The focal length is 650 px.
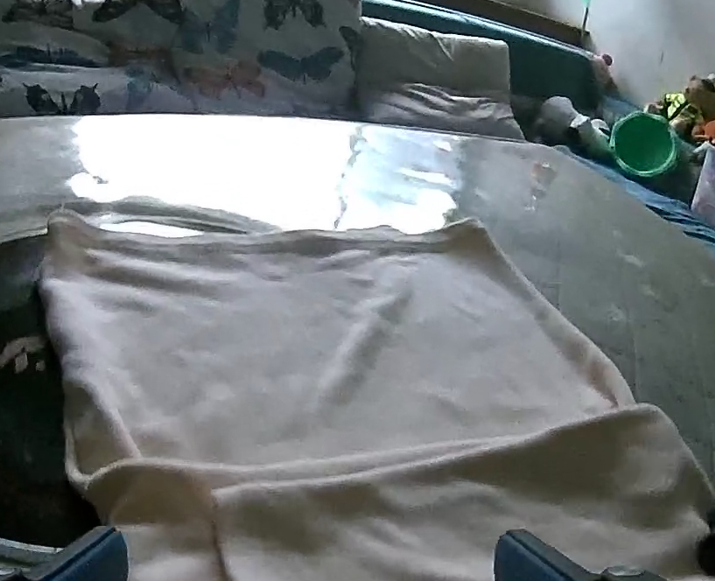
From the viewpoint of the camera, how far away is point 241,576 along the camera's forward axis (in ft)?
0.571

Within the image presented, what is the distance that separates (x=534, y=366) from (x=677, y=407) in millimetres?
100

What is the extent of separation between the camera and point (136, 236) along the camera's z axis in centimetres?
36.0

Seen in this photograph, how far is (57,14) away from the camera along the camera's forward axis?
151.3cm

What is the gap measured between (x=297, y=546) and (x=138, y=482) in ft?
0.180

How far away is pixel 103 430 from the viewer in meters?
0.218

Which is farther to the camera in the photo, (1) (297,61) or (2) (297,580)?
(1) (297,61)

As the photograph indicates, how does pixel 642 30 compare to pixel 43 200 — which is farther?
pixel 642 30

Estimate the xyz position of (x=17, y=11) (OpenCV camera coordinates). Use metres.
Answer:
(-0.885, -0.782, 1.468)

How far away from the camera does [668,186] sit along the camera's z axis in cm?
210.5

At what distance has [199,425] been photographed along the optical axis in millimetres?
248

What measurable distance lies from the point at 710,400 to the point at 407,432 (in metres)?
0.223

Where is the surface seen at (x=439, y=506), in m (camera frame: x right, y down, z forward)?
(0.030, 0.076, 0.223)

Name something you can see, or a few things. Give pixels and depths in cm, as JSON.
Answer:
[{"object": "cream garment", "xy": [328, 332], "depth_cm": 32.1}, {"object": "green bucket", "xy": [646, 143], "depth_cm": 215.6}]

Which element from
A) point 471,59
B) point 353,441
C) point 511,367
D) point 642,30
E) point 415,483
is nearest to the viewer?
point 415,483

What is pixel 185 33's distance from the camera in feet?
5.517

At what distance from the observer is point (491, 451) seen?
0.246m

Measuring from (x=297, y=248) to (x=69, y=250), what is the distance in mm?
132
